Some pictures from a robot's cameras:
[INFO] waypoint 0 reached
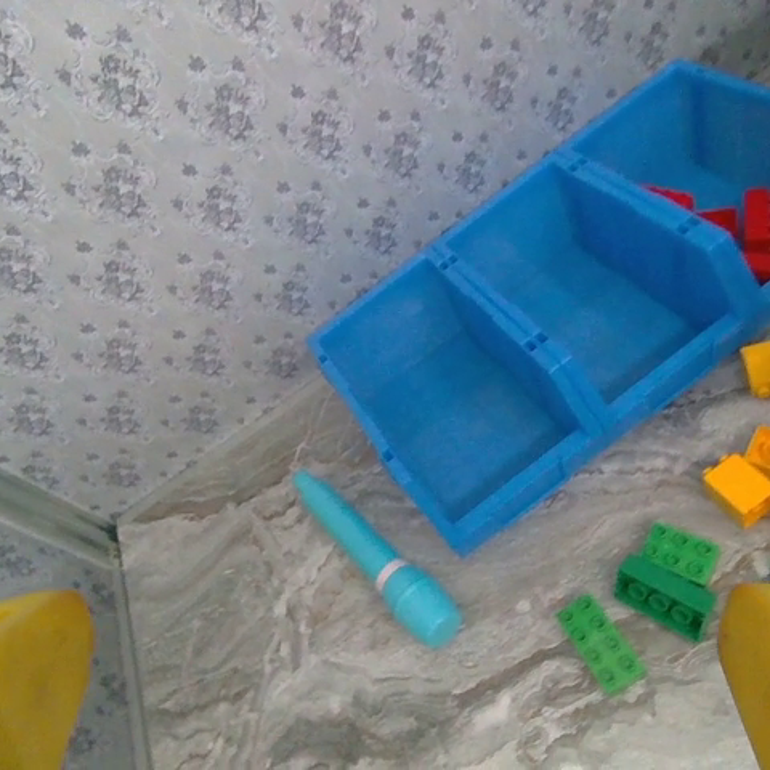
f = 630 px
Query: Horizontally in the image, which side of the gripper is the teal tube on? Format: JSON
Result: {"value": "right"}
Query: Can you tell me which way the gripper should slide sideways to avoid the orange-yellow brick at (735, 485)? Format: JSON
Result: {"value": "left"}
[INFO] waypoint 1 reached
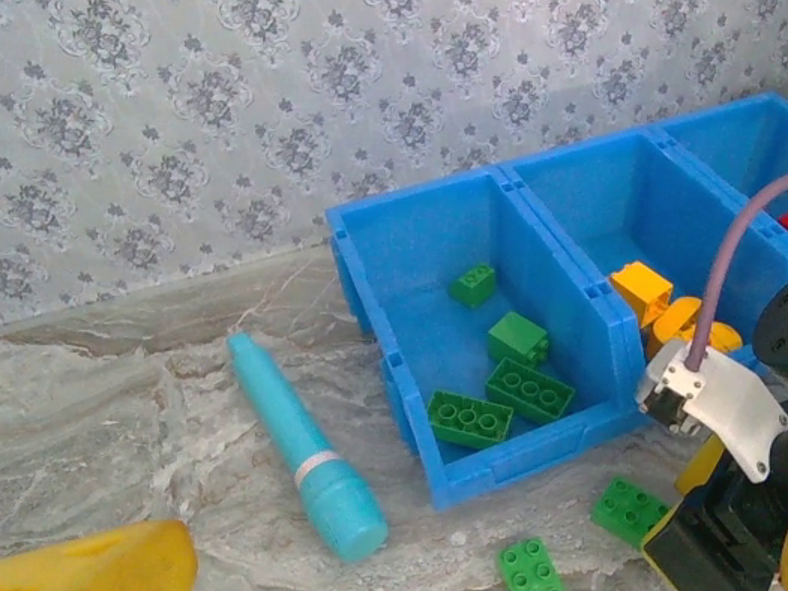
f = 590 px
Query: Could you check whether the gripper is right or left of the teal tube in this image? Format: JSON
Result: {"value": "right"}
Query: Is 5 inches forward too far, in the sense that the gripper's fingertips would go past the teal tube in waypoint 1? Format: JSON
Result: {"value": false}
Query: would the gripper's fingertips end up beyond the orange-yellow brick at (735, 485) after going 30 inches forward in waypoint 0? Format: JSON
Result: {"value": true}
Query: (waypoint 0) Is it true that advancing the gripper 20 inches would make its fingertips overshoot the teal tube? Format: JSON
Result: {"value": true}
